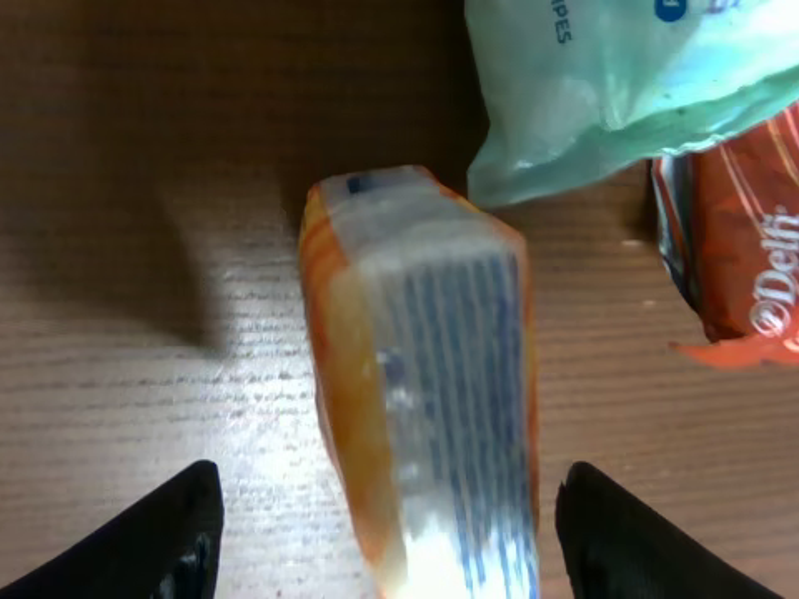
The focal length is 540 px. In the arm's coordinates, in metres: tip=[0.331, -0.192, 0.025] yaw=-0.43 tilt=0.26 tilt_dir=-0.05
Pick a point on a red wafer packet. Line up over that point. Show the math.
Red wafer packet: pixel (791, 205)
Going straight down, the gripper lands at: (385, 491)
Error right in the picture ≈ 0.079 m
Error up in the picture ≈ 0.047 m
Picture right, in the arm's axes = (cos(yaw), sin(yaw)) = (cos(-0.43), sin(-0.43)) = (0.909, -0.417)
Picture up, in the arm's axes = (-sin(yaw), cos(yaw)) = (0.417, 0.909)
Move = error right × picture right + error up × picture up = 0.079 × (0.909, -0.417) + 0.047 × (0.417, 0.909) = (0.091, 0.010) m
Target = tip + move = (0.331, -0.192) + (0.091, 0.010) = (0.422, -0.182) m
Length of the move = √(0.091² + 0.010²) = 0.092 m
Lined up already (within 0.02 m)? 0.092 ≥ 0.02, so no
